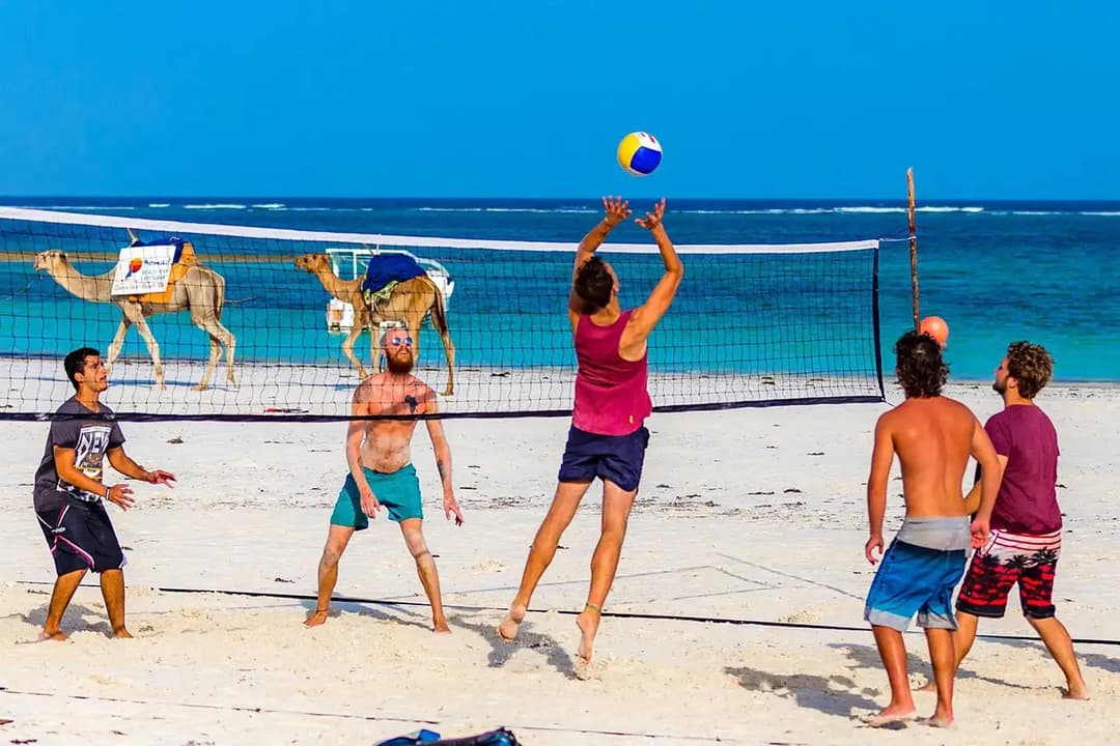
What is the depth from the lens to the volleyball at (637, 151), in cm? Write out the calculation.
Edge pixels: (616, 153), (662, 153)
Physical size across the view ≈ 24.5 cm
Size in the image = 662 - 616 = 46 px
Focal length ≈ 2840 px
Depth = focal length · physical size / size in the image = 2840 · 24.5 / 46 = 1512.6 cm
